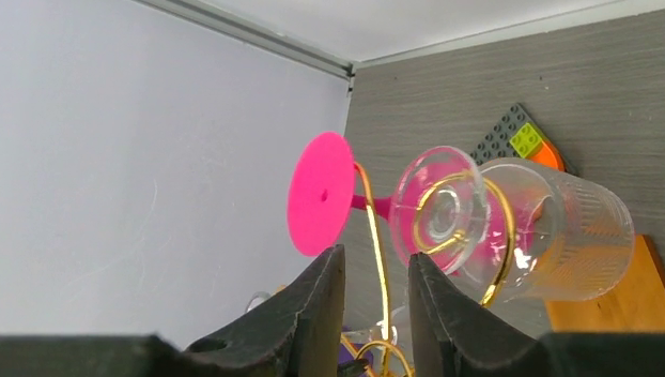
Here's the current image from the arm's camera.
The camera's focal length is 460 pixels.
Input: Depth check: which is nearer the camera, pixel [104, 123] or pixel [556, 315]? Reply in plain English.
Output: Looking at pixel [104, 123] and pixel [556, 315], what sits nearer the lens is pixel [556, 315].
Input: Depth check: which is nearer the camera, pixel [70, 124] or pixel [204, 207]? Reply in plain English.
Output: Looking at pixel [70, 124] and pixel [204, 207], what sits nearer the lens is pixel [70, 124].
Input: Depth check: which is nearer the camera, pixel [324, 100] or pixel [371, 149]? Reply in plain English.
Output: Looking at pixel [324, 100] and pixel [371, 149], what sits nearer the lens is pixel [371, 149].
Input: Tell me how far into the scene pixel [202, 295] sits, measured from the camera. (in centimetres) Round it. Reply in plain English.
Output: The depth of pixel [202, 295] is 85cm.
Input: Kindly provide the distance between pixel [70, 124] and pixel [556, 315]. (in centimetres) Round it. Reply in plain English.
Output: The distance separating pixel [70, 124] and pixel [556, 315] is roughly 71cm.
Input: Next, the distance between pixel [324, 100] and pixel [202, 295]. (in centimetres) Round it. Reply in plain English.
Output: The Euclidean distance from pixel [324, 100] to pixel [202, 295] measures 44cm.
